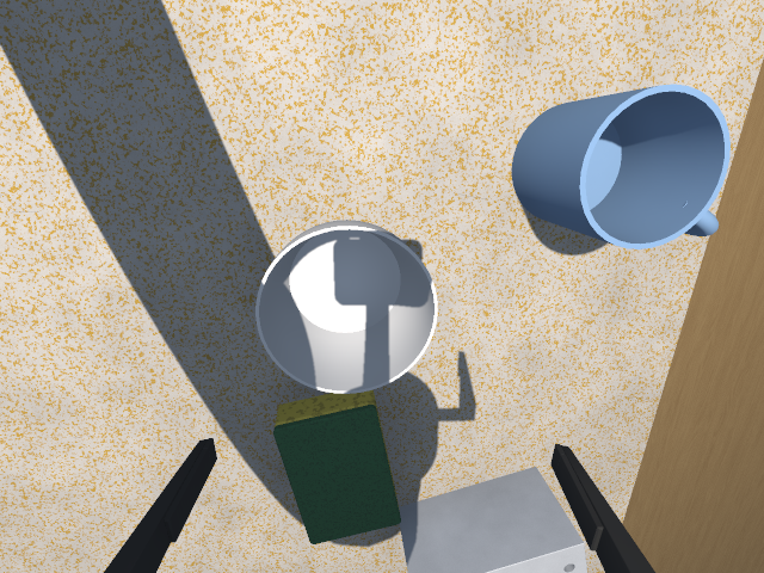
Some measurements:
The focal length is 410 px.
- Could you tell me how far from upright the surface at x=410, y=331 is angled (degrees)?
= 8
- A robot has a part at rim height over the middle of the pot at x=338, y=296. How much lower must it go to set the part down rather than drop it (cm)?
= 5.9
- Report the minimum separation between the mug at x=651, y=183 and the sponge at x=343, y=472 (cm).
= 17.2
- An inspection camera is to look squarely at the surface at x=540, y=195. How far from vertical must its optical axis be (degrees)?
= 90
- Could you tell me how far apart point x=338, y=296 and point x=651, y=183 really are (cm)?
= 21.1
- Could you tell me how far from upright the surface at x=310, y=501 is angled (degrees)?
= 90
